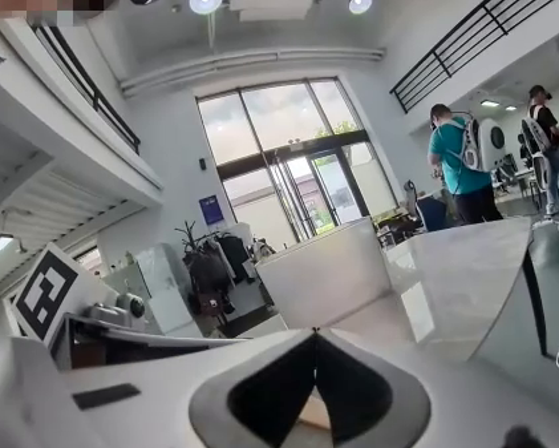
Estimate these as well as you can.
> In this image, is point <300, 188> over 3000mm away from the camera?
Yes.
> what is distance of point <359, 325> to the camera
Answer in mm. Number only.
433
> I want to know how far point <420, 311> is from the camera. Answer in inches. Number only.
13.8
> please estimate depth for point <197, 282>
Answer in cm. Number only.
245.6
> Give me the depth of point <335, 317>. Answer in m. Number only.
0.504
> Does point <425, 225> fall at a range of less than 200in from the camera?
Yes.
